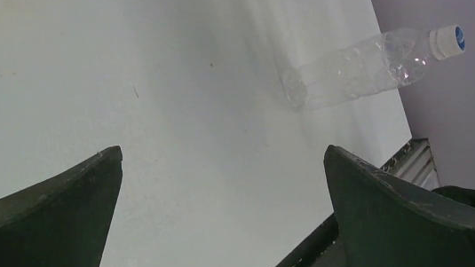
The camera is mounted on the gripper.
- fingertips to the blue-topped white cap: 11.9 inches
